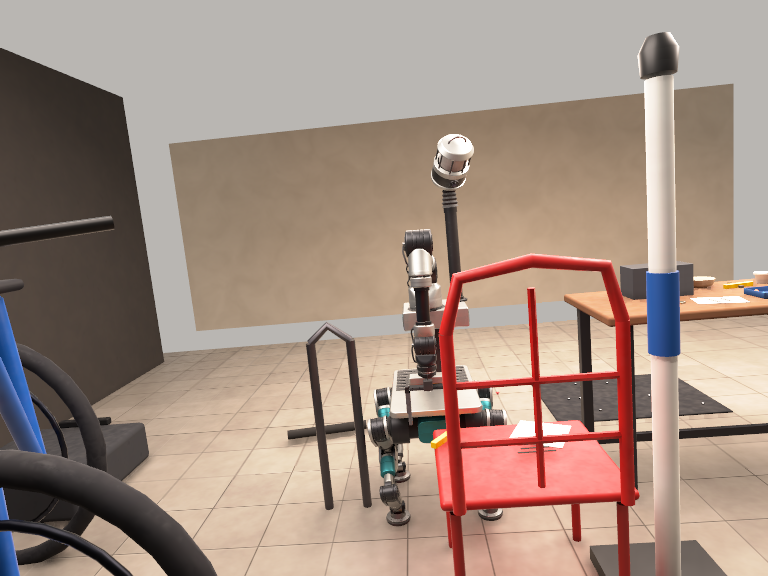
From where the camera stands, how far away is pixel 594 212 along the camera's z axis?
246.44 inches

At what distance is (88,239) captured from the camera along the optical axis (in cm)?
416.8

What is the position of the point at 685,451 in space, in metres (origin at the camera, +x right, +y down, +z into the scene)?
(1.451, 0.787, 2.466)

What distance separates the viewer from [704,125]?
605.5cm

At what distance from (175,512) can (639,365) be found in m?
3.191

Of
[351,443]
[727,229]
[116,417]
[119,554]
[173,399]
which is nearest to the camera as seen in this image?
[119,554]

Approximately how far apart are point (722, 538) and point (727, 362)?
87.22 inches

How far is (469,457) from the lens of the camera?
1.657 m

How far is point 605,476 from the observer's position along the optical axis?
1.469 m

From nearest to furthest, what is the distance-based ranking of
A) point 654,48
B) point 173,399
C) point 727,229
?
point 654,48 < point 173,399 < point 727,229

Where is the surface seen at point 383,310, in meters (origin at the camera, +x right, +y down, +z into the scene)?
(-0.006, 0.288, 6.562)

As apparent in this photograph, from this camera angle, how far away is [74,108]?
4134mm

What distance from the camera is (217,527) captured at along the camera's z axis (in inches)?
86.69

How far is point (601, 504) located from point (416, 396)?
34.62 inches

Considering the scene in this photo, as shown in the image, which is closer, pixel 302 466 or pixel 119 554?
pixel 119 554

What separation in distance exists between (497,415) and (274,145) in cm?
520.1

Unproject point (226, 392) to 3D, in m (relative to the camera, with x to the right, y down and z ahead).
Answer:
(-1.241, 0.824, 4.039)

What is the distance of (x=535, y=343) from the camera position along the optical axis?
4.227 ft

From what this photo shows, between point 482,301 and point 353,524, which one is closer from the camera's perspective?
point 353,524

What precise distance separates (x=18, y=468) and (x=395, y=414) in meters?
1.245

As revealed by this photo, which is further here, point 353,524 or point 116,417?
point 116,417

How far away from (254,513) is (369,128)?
4.960 m

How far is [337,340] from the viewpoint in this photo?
544.3 centimetres
